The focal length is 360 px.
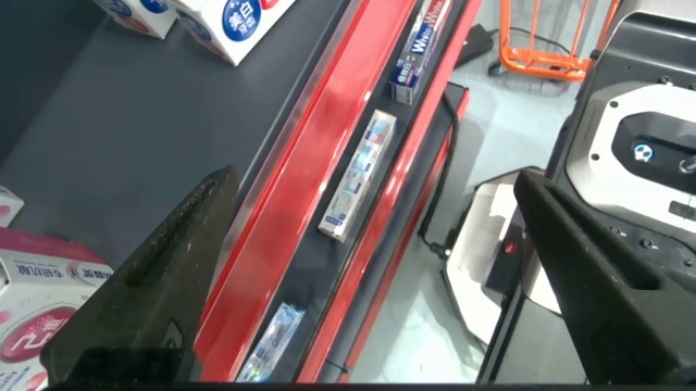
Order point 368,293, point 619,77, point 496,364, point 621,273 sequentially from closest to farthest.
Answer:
point 621,273 → point 496,364 → point 619,77 → point 368,293

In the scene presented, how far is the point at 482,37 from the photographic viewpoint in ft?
3.797

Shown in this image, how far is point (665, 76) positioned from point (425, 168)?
2.056 feet

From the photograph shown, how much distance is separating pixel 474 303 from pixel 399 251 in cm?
25.9

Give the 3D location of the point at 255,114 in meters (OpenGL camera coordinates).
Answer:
(-0.053, 0.047, -0.199)

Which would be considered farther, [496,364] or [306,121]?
[496,364]

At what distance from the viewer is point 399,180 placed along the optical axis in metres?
0.629

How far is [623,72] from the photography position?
359 millimetres

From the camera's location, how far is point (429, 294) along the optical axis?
988 millimetres

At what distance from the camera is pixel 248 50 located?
0.207 meters

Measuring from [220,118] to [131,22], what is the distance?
9.0 centimetres

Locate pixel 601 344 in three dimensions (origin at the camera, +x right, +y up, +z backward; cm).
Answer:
(5.9, -3.4, -8.2)

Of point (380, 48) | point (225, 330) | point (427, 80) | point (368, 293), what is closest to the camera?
point (225, 330)

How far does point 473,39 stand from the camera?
1152 mm

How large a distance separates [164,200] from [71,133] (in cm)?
8.4

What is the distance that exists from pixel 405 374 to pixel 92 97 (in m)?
0.948

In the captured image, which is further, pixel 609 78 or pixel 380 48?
pixel 609 78

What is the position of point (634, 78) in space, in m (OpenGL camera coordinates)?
(0.285, 0.120, -0.355)

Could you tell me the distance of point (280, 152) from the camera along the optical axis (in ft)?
0.630

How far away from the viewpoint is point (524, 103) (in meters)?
1.123

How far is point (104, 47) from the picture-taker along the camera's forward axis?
0.754 ft

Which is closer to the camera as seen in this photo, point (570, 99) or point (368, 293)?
point (368, 293)

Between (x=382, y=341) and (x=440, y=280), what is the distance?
232mm
